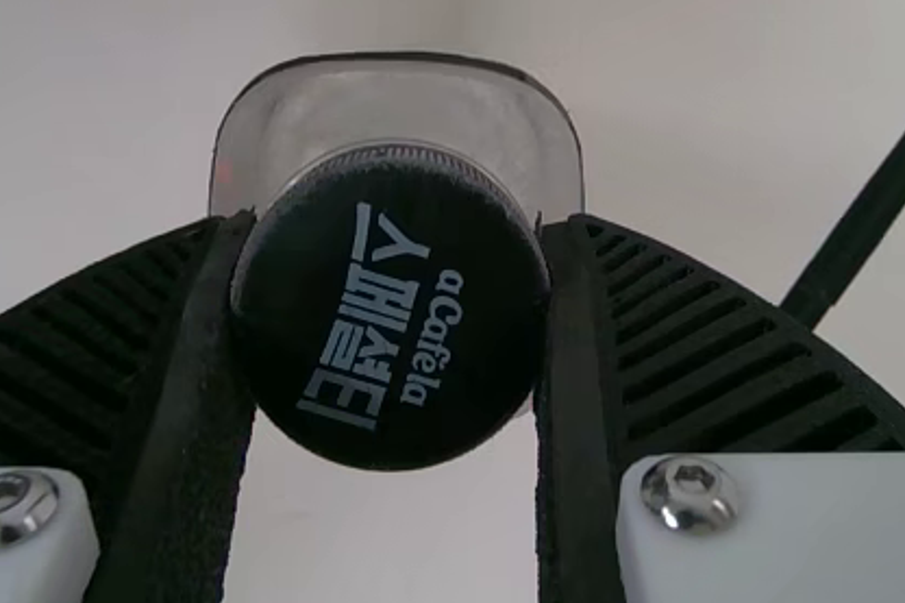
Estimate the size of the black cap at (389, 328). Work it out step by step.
Physical size: about 4.0 cm
Endpoints: (389, 144), (389, 469)
Apparent size = 469 - 144 = 325 px
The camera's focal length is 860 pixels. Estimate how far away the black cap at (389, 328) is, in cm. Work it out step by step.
Distance from the camera = focal length * physical size / apparent size = 860 * 4.0 / 325 = 10.6 cm
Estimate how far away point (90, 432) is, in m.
0.08
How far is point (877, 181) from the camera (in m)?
0.36
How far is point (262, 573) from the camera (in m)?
0.31
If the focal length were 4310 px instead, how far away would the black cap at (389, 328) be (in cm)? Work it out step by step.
Distance from the camera = focal length * physical size / apparent size = 4310 * 4.0 / 325 = 53.0 cm
